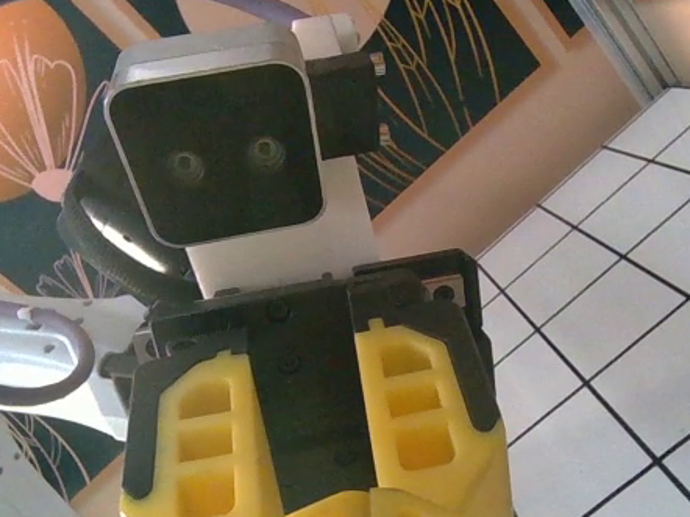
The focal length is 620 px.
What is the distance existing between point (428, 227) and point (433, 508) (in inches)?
28.59

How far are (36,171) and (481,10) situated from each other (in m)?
0.556

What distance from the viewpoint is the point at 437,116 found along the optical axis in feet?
2.500

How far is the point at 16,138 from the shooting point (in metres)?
0.728

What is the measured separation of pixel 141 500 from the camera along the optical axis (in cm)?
11.1

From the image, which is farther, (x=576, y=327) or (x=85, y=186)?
(x=576, y=327)

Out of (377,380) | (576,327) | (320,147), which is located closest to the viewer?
(377,380)

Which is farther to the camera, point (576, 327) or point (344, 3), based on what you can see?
point (344, 3)

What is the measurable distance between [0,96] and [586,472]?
0.712 metres

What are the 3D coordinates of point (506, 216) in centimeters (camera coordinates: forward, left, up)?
(79.8, -20.9, 5.4)

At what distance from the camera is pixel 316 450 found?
16.6cm

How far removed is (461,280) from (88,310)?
22.6cm

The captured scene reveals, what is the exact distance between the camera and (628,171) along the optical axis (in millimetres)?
649

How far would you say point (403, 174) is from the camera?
2.550ft

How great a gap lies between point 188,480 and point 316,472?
0.059 metres

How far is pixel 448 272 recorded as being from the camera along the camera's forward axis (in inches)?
6.94

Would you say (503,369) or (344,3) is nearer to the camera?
(503,369)

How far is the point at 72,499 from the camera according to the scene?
87.2 cm

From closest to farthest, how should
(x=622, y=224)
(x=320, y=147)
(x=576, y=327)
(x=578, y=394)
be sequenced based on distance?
(x=320, y=147) < (x=578, y=394) < (x=576, y=327) < (x=622, y=224)

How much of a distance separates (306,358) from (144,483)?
0.186 ft

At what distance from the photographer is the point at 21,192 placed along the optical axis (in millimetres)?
747

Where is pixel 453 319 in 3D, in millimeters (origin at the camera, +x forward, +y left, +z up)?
(143, -25, -14)

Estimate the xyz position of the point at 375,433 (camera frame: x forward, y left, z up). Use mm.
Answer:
(116, -6, -33)
